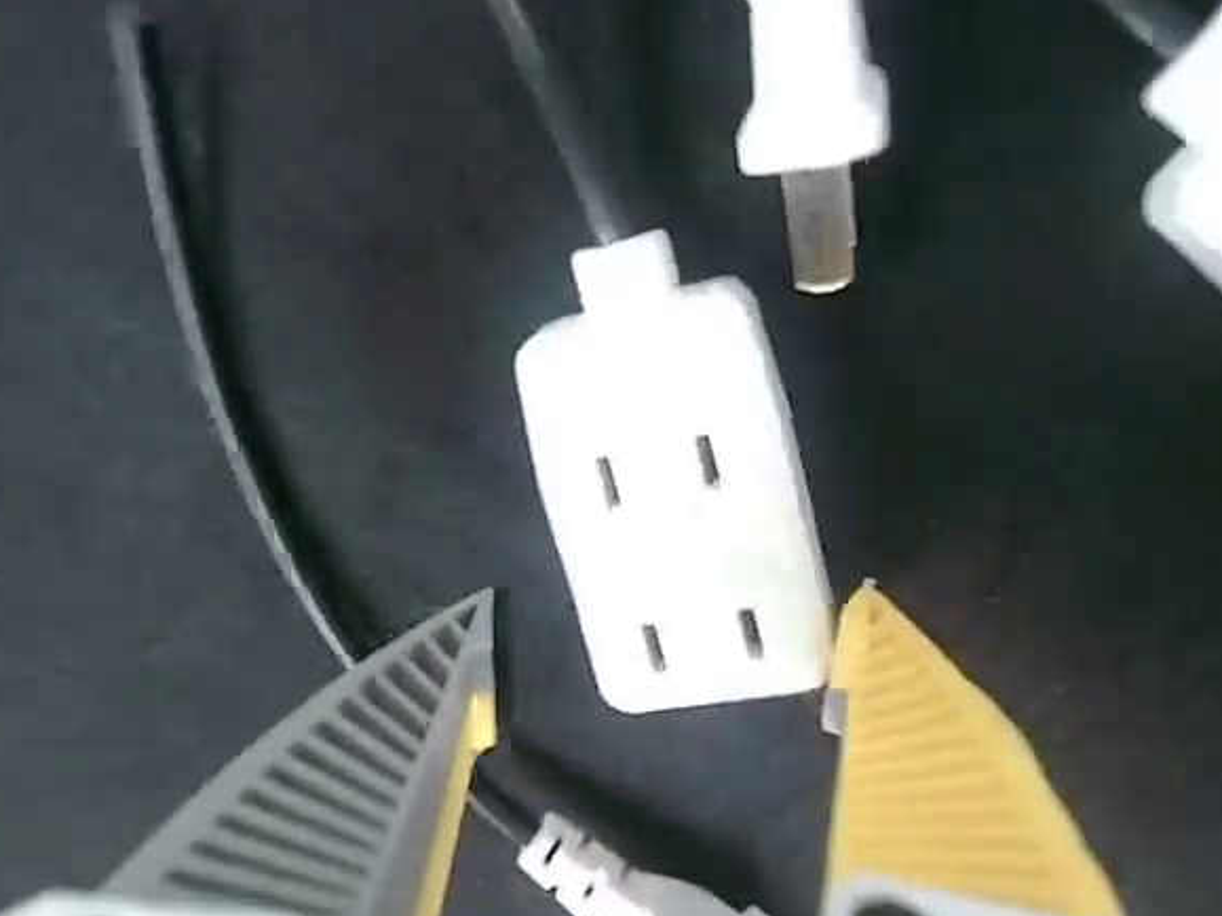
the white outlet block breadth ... 3.0 cm
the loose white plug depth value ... 9.5 cm
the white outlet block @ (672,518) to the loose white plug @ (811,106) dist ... 4.6 cm
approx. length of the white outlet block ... 5.6 cm
